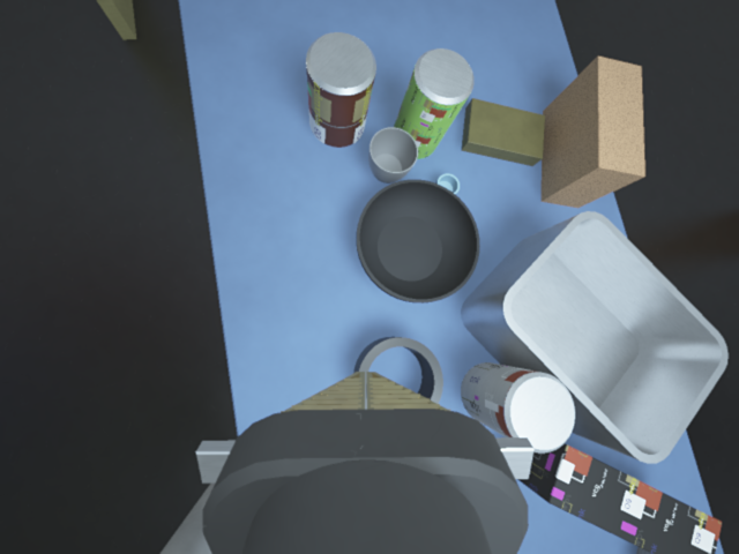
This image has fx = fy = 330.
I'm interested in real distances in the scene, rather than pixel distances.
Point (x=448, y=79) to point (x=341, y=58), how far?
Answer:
11 centimetres
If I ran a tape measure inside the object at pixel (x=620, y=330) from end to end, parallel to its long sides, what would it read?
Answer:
21 centimetres
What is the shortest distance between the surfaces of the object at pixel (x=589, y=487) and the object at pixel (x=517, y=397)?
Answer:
2 centimetres
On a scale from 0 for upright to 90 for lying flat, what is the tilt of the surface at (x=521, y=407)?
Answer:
90°
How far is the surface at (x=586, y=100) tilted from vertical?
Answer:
0°
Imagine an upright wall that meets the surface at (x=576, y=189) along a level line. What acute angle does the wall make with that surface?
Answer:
0°
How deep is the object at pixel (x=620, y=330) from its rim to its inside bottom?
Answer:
10 centimetres
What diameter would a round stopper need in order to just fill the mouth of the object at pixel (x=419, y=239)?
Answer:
14 centimetres
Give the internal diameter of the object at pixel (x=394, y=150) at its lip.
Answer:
6 centimetres
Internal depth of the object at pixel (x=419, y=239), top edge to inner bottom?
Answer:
4 centimetres
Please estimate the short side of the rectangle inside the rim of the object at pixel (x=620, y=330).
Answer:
16 centimetres
